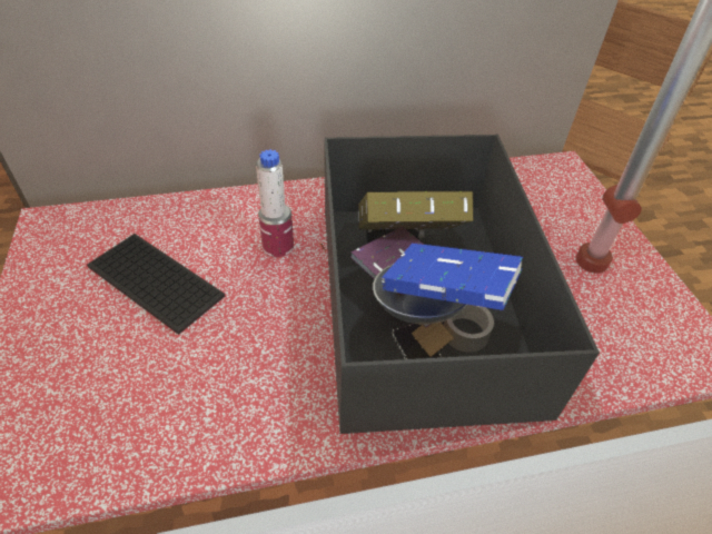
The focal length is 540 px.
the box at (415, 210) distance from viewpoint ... 1.07 m
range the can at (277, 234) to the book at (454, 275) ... 0.45 m
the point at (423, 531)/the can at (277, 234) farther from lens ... The can at (277, 234)
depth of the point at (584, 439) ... 1.70 m
